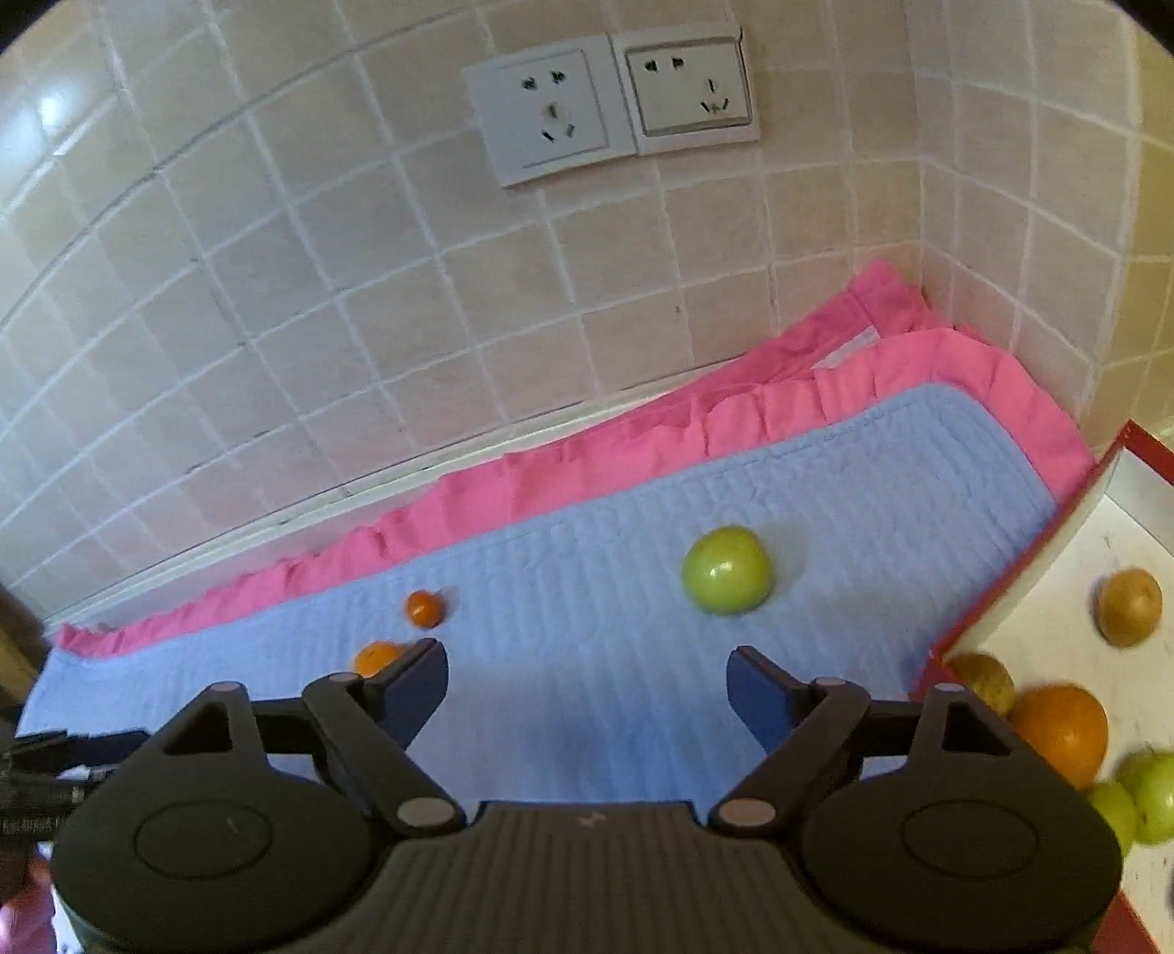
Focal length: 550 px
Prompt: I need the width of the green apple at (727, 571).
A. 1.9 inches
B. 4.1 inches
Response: A

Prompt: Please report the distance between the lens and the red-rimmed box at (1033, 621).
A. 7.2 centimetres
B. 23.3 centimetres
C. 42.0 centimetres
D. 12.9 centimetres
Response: B

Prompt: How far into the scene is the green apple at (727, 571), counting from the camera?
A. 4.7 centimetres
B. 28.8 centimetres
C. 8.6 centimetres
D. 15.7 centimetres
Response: B

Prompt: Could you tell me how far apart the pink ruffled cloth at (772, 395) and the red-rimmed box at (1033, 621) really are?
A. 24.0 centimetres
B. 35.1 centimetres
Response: A

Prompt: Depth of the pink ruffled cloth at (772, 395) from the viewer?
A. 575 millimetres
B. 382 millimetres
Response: B

